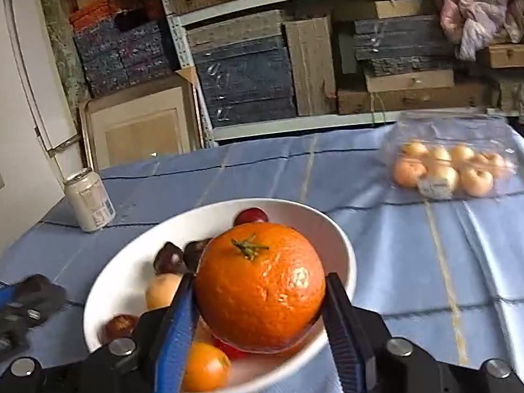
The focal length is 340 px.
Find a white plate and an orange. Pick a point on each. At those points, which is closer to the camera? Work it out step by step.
White plate: at (118, 289), depth ≈ 32.9 cm
Orange: at (259, 284), depth ≈ 10.3 cm
Depths: 10.3 < 32.9
Answer: orange
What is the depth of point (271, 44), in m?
1.231
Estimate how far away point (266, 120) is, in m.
1.397
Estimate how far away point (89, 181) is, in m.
0.468
